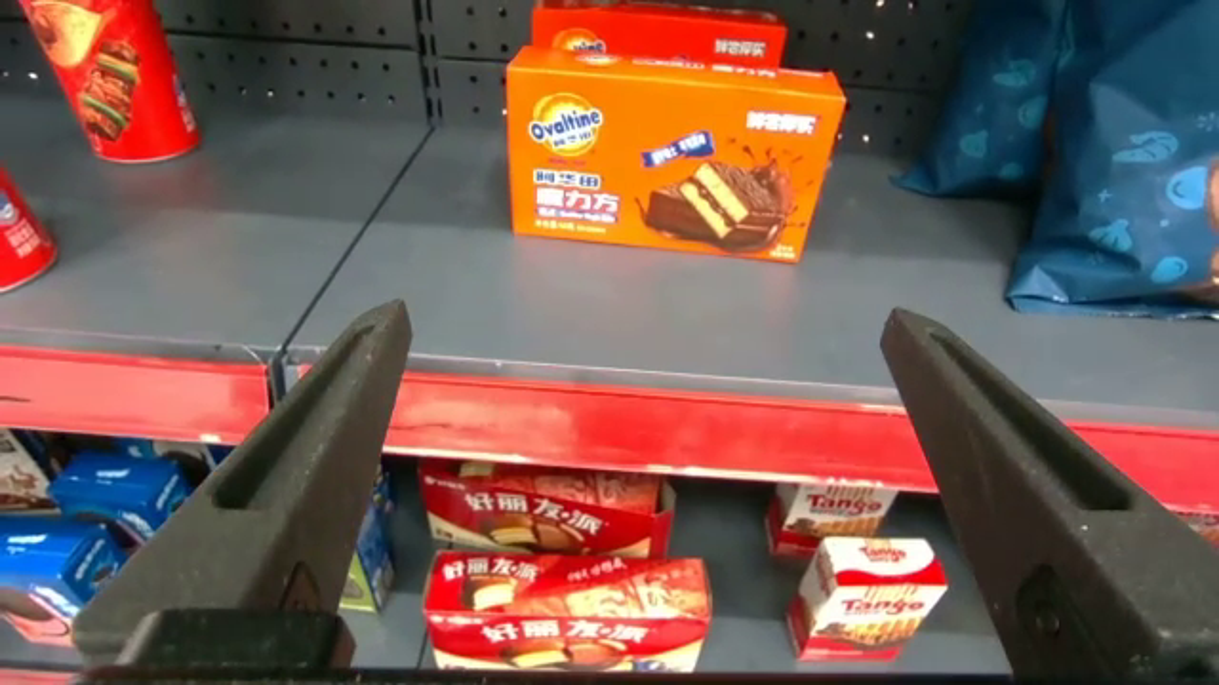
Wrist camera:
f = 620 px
- whats closer to the camera the can @ (103, 40) or the orange box @ (671, 151)
Options: the can | the orange box
- the orange box
- I'd like to know the width of the orange box @ (671, 151).
Options: 5.5 centimetres | 26.7 centimetres | 9.3 centimetres | 15.8 centimetres
- 9.3 centimetres
- What's the spatial distance between the orange box @ (671, 151) and the can @ (103, 40)?
Options: 67.8 centimetres | 33.1 centimetres | 284.4 centimetres | 138.9 centimetres
- 33.1 centimetres
- How long is it, the orange box @ (671, 151)?
Options: 15.6 centimetres | 8.1 centimetres | 4.2 centimetres | 2.2 centimetres
- 15.6 centimetres
